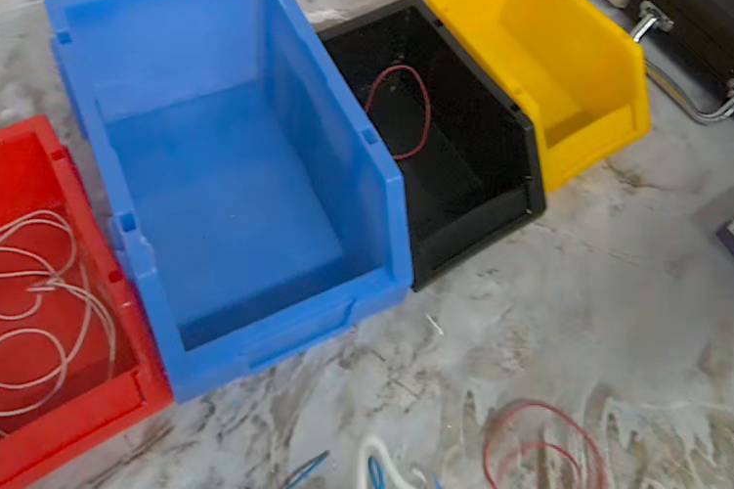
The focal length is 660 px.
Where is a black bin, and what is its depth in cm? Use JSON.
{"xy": [482, 228], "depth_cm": 44.9}
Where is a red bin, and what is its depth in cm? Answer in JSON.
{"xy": [55, 461], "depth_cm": 35.1}
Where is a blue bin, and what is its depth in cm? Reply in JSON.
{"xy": [248, 216], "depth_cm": 47.4}
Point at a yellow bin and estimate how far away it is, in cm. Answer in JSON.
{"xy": [551, 45], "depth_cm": 56.4}
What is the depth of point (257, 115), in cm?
52.3
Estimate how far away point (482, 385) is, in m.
0.430
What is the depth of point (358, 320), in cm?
41.6
